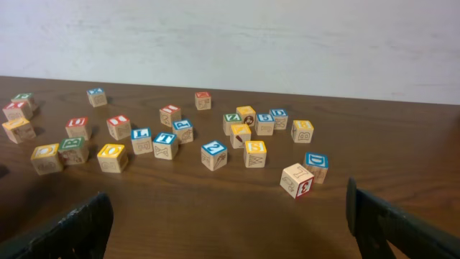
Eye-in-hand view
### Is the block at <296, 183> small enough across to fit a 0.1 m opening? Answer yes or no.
Yes.

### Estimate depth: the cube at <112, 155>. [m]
0.326 m.

